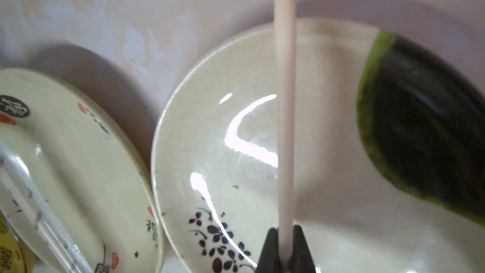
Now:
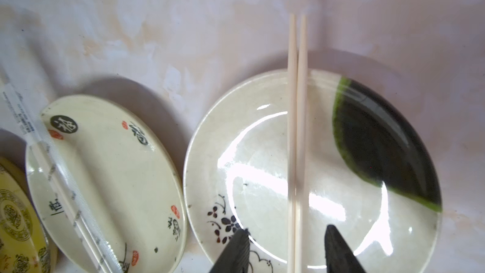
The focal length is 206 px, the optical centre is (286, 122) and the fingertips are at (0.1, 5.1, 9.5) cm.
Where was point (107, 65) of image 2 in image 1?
[52, 28]
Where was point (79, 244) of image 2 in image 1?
[46, 247]
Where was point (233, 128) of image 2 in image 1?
[214, 114]
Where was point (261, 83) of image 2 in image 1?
[249, 46]
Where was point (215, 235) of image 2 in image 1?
[200, 247]
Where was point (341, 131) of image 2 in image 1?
[370, 120]
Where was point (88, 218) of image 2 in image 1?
[51, 220]
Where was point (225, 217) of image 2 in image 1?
[212, 224]
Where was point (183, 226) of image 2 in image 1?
[159, 234]
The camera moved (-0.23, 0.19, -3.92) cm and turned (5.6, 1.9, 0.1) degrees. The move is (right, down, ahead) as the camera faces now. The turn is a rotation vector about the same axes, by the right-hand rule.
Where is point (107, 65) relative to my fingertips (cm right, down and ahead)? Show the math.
Match in image 1: (52, 28)
Lens distortion: small
With the camera's turn undone = (52, 28) rotated by (-5.6, -1.9, -0.1) degrees = (45, 49)
Disparity in x = 45 − 107 = -62 px
Pixels from centre = 45 − 286 = -241 px
Depth = (focal length × move right − pixels from centre × move ahead) ÷ disparity = (206 × (-0.23) − (-241) × (-3.92)) ÷ (-62) = (-47.38 − 944.72) ÷ (-62) = -992.1 ÷ (-62) = 16.0 cm
Right of the camera ≈ -13.9 cm
Down from the camera ≈ -4.1 cm
From the fingertips = (right, down, depth) − fingertips = (-13.9, -4.1, 16.0) − (0.1, 5.1, 9.5) = (-14.0, -9.2, 6.5) cm
If I closed now, would that point be between the fingertips? no
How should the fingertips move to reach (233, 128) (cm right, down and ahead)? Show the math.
Match in image 1: (214, 114)
Lens distortion: small
With the camera's turn undone = (214, 114) rotated by (-5.6, -1.9, -0.1) degrees = (206, 134)
Disparity in x = 206 − 233 = -27 px
Pixels from centre = 206 − 286 = -80 px
Depth = (focal length × move right − pixels from centre × move ahead) ÷ disparity = (206 × (-0.23) − (-80) × (-3.92)) ÷ (-27) = (-47.38 − 313.6) ÷ (-27) = -360.98 ÷ (-27) = 13.4 cm
Right of the camera = (x − centre x) × depth ÷ focal length = (233 − 286) × 13.4 ÷ 206 = -3.4 cm
Down from the camera = (y − centre y) × depth ÷ focal length = (128 − 122) × 13.4 ÷ 206 = 0.4 cm
From the fingertips = (right, down, depth) − fingertips = (-3.4, 0.4, 13.4) − (0.1, 5.1, 9.5) = (-3.5, -4.7, 3.9) cm
If I closed now, would that point be between the fingertips? no
